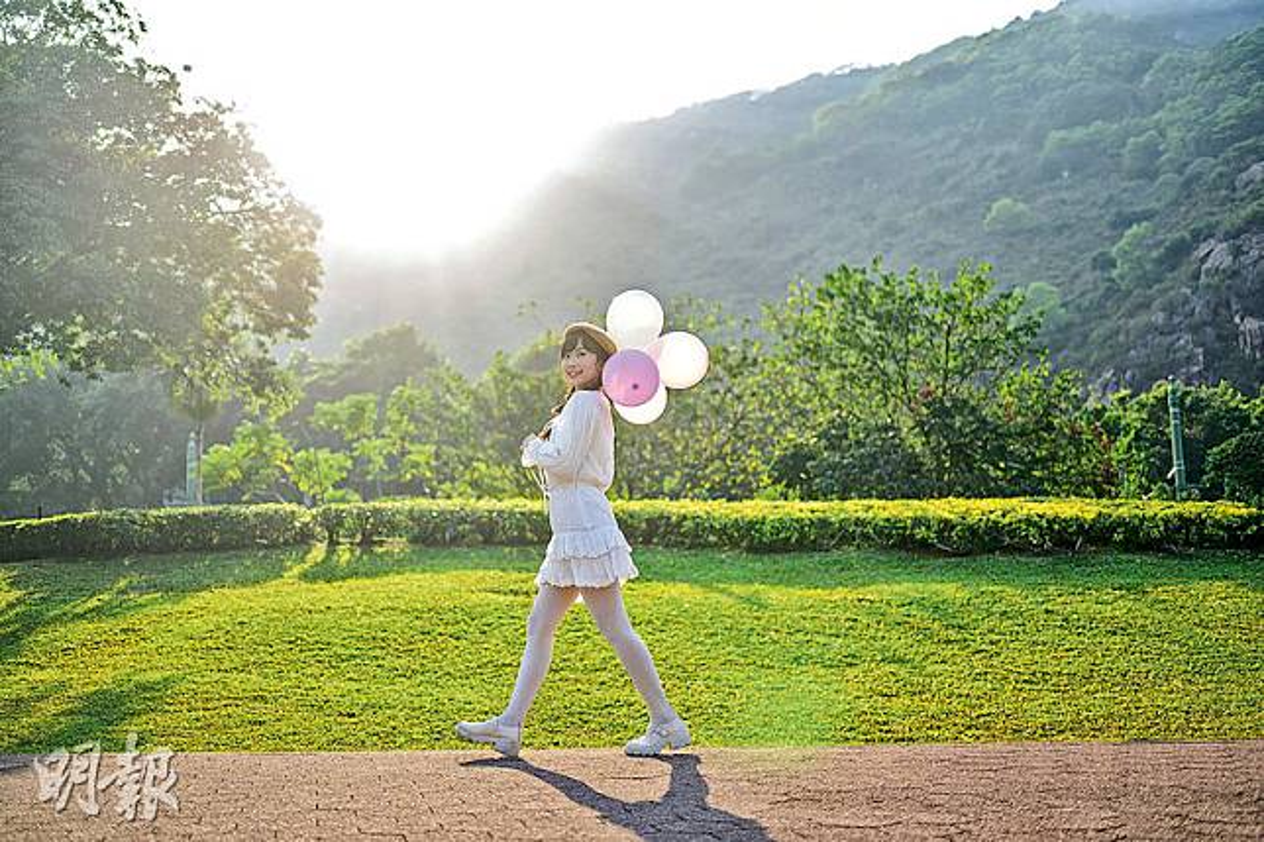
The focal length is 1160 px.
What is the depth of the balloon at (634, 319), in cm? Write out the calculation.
Endpoints: (634, 289), (634, 348)
Real size ≈ 30.3 cm
Apparent size = 348 − 289 = 59 px
Depth = focal length × real size ÷ apparent size = 1160 × 30.3 ÷ 59 = 595.7 cm
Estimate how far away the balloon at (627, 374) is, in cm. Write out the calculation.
Endpoints: (601, 378), (660, 379)
Real size ≈ 27.5 cm
Apparent size = √((660 − 601)² + (379 − 378)²) = 59 px
Depth = focal length × real size ÷ apparent size = 1160 × 27.5 ÷ 59 = 540.7 cm
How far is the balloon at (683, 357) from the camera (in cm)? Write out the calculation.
Endpoints: (650, 355), (709, 355)
Real size ≈ 29.6 cm
Apparent size = 709 − 650 = 59 px
Depth = focal length × real size ÷ apparent size = 1160 × 29.6 ÷ 59 = 582.0 cm
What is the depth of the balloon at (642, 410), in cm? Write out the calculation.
Endpoints: (617, 414), (667, 393)
Real size ≈ 26.7 cm
Apparent size = √((667 − 617)² + (414 − 393)²) = 54 px
Depth = focal length × real size ÷ apparent size = 1160 × 26.7 ÷ 54 = 573.6 cm
